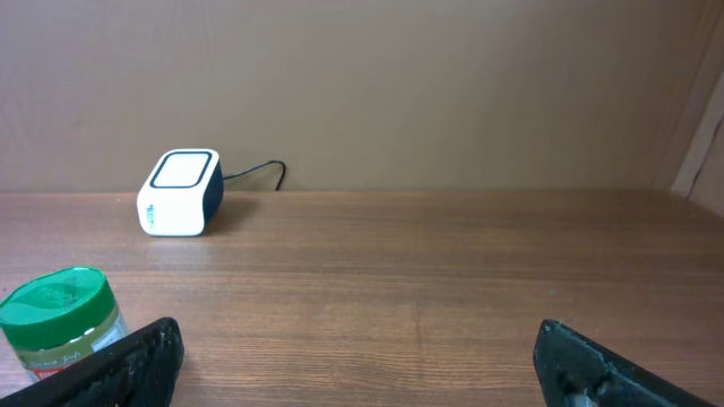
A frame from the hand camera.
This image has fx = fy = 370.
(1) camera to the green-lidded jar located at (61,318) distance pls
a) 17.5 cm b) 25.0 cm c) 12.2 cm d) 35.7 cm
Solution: b
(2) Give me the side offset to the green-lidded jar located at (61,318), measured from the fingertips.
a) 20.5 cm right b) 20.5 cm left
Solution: b
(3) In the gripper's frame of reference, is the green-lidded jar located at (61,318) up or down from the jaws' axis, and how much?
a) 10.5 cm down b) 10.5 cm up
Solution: a
